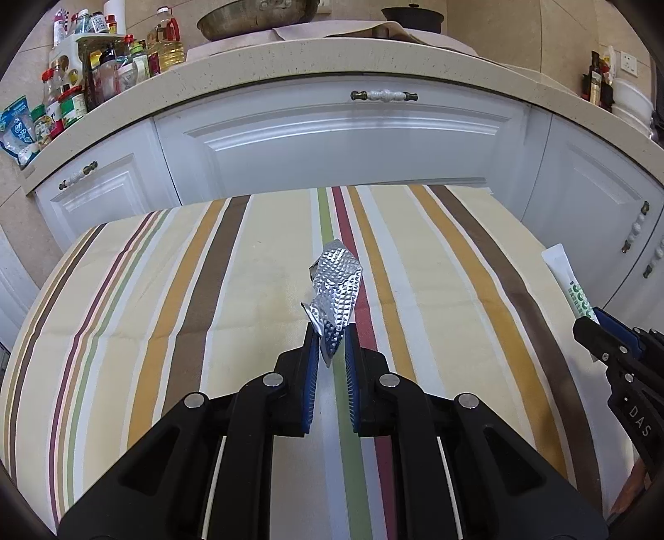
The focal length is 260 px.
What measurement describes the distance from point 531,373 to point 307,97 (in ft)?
1.448

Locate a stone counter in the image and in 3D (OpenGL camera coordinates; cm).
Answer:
(332,54), at (-0.1, 31.6, -28.1)

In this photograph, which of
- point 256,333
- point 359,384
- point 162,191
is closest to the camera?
point 359,384

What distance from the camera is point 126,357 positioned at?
0.523ft

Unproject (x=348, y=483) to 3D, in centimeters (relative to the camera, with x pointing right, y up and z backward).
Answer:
(0.9, -11.9, -10.5)

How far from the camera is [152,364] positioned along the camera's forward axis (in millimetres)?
157

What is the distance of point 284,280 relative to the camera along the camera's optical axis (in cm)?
22.0

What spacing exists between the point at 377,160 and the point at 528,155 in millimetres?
424

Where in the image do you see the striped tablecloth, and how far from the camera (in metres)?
[186,290], 0.214 metres

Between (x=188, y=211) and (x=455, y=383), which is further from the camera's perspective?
(x=188, y=211)

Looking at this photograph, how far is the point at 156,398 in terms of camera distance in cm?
13.8

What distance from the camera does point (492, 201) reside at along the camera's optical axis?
311mm

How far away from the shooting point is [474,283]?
20.4 cm

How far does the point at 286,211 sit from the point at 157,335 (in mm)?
201

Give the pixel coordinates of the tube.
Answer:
(569,283)

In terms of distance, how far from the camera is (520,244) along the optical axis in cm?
24.0

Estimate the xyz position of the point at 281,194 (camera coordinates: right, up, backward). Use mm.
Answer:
(-69, 101, -335)

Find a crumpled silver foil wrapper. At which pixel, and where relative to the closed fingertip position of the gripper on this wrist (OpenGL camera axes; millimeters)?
(335,286), offset (1, 26, 2)

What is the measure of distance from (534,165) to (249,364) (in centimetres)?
71.3

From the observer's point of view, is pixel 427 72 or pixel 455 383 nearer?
pixel 455 383

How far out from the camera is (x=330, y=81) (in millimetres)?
322
